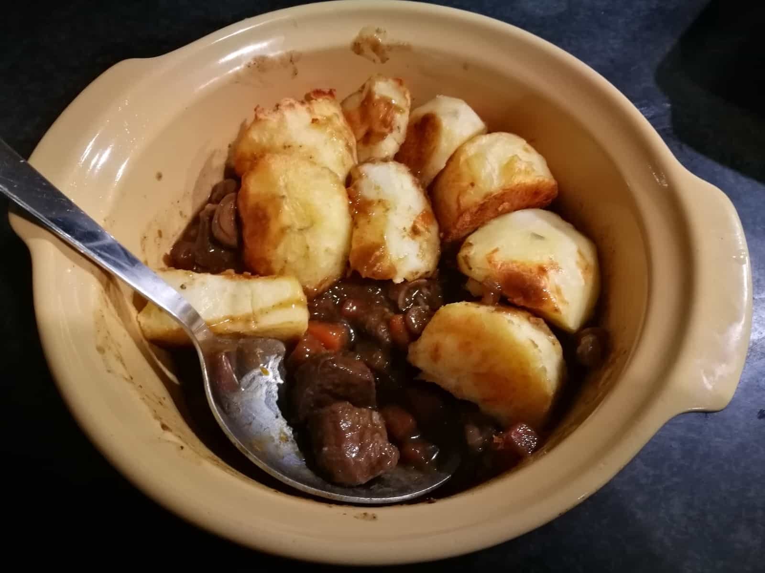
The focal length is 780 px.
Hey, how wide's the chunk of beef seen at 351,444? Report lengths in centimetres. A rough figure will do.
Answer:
Probably around 3 cm.
